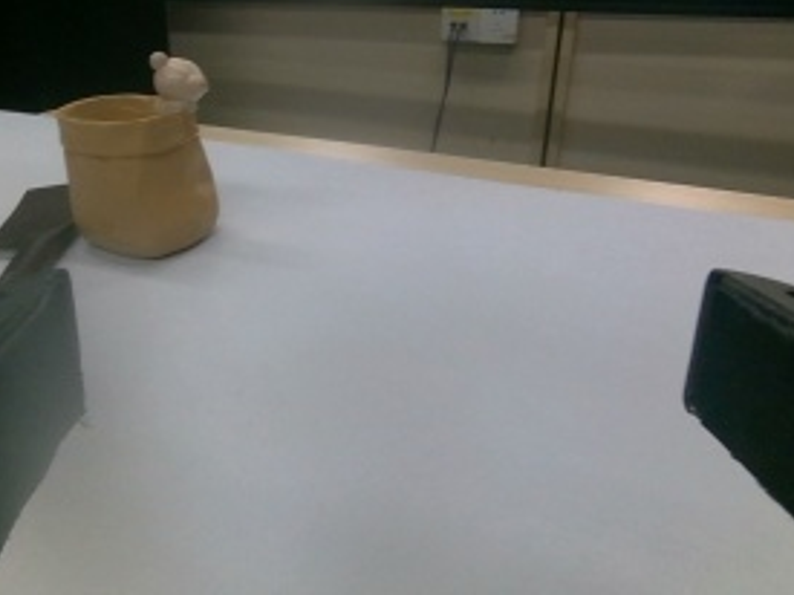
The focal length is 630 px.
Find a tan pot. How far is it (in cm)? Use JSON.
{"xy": [145, 206], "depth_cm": 33.6}
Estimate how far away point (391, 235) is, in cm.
36.6
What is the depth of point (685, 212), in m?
0.376
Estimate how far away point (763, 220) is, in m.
0.363
